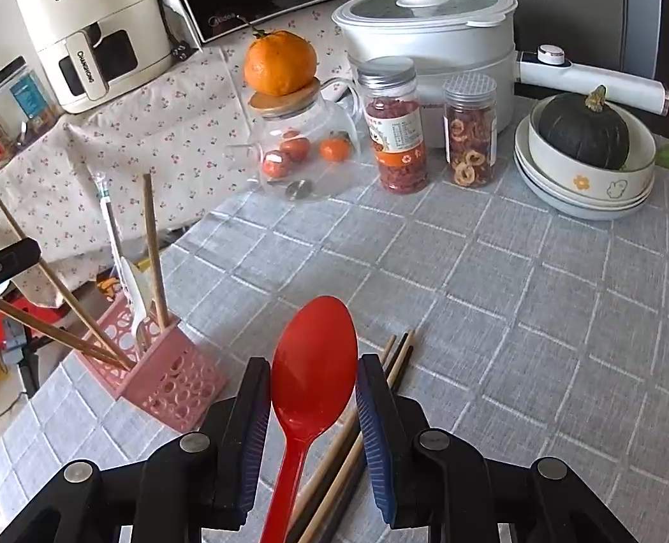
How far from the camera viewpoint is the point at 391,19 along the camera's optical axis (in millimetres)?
359

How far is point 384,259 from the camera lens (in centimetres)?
38.5

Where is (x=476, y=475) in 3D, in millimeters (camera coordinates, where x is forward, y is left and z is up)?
(67, -29, -41)

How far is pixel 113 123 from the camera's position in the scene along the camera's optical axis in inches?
21.39

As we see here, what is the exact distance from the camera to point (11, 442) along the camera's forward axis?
326 millimetres

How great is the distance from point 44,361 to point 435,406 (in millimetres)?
910

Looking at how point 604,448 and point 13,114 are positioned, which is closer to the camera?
point 604,448

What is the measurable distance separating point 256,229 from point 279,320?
13.8 centimetres

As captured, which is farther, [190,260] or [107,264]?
[107,264]

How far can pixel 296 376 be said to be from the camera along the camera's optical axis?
0.401 feet

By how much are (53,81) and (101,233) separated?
11.85 inches

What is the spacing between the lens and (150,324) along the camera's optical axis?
11.13 inches

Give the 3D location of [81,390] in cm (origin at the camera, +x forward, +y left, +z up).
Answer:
(35.8, 28.0, -13.4)

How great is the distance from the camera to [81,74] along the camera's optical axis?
435mm

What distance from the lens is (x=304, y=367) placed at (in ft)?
0.404

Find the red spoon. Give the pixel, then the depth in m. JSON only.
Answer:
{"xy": [307, 394], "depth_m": 0.120}

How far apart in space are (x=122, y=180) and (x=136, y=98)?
152mm

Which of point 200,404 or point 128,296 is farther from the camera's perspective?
point 200,404
